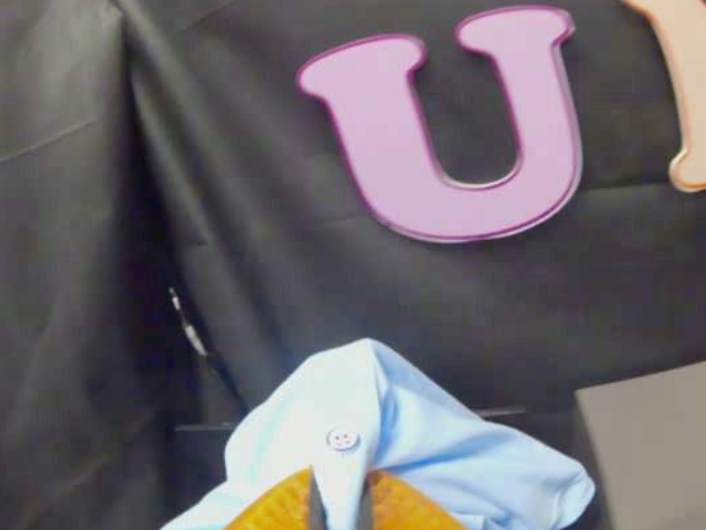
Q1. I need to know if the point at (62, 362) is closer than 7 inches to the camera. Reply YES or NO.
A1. NO

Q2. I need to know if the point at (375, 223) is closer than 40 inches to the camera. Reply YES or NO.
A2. YES

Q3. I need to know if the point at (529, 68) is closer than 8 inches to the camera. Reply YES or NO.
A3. NO

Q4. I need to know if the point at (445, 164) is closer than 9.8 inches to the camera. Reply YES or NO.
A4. NO

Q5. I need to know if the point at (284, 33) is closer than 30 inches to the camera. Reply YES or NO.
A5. YES

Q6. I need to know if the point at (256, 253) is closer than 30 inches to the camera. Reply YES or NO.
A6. YES

